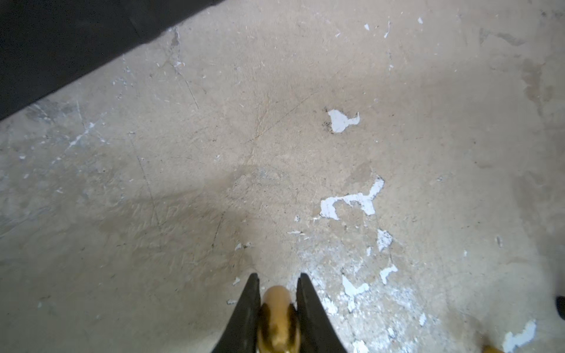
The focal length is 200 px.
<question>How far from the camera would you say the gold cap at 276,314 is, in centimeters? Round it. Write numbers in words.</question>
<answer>Seven centimetres</answer>
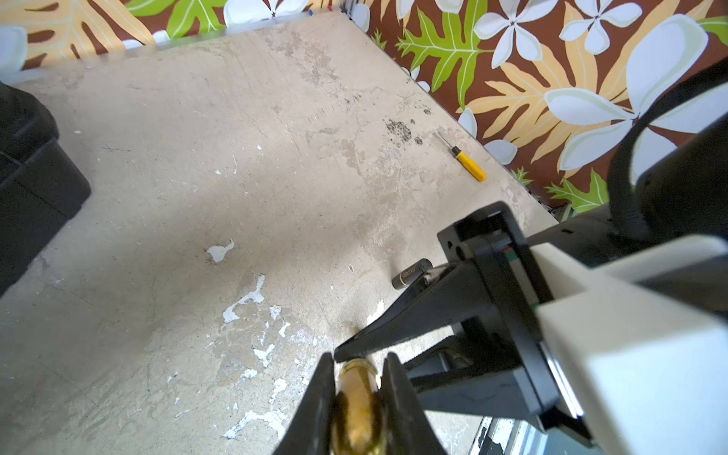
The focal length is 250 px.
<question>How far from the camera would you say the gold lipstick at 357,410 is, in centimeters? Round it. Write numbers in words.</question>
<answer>Seven centimetres</answer>
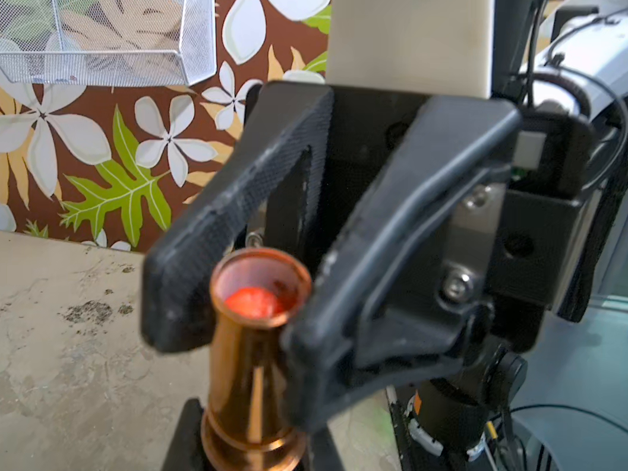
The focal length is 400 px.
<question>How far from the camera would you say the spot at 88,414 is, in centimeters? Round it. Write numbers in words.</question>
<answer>Thirty-seven centimetres</answer>
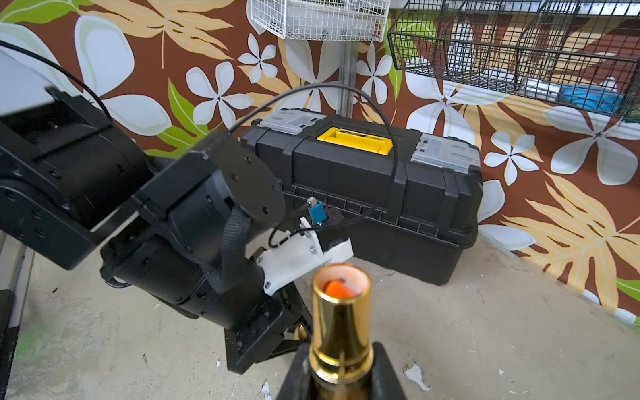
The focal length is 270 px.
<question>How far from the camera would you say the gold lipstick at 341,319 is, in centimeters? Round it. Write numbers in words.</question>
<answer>Seven centimetres</answer>
